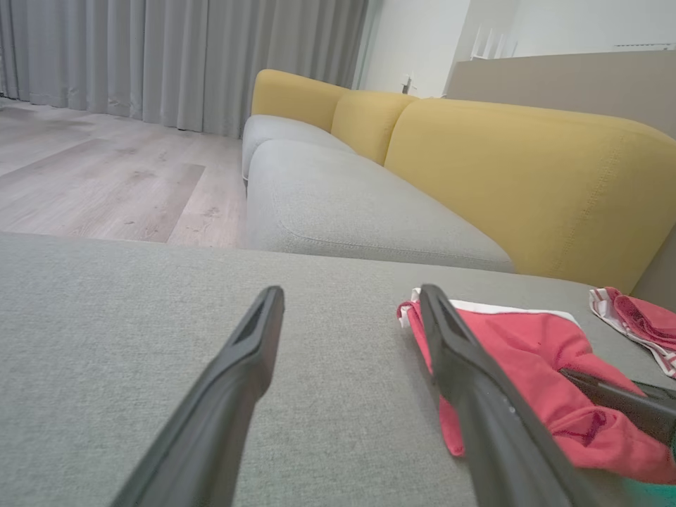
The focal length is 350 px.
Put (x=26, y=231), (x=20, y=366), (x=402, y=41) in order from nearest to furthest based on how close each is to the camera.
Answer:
(x=20, y=366)
(x=26, y=231)
(x=402, y=41)

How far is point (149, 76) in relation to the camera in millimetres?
3034

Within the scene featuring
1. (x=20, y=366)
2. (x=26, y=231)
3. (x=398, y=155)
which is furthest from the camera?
(x=398, y=155)

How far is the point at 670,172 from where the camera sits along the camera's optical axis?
2.209 ft

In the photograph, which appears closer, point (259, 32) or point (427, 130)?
point (427, 130)

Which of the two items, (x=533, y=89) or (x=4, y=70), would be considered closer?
(x=533, y=89)

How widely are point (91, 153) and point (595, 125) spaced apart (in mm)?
2273

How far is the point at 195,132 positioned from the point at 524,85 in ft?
9.218

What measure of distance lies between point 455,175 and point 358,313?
0.911 meters

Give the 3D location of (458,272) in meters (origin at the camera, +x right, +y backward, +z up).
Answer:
(0.175, -0.494, -0.027)

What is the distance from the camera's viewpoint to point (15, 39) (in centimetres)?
268.3

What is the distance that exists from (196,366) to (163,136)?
3014mm

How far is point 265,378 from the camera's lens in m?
0.083

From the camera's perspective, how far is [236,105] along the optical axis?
129.97 inches

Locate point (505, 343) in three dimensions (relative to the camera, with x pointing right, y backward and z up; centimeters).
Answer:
(12.6, -25.2, -6.8)

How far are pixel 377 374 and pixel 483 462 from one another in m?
0.190

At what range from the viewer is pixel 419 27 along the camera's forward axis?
216.1 centimetres

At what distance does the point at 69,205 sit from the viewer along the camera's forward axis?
4.150 ft

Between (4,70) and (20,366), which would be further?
(4,70)

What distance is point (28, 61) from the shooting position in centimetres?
277.3

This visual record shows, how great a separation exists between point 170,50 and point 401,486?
367.0 centimetres

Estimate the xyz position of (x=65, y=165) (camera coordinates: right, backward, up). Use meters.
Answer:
(-1.299, -1.657, 0.421)

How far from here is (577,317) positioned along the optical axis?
42.2 centimetres
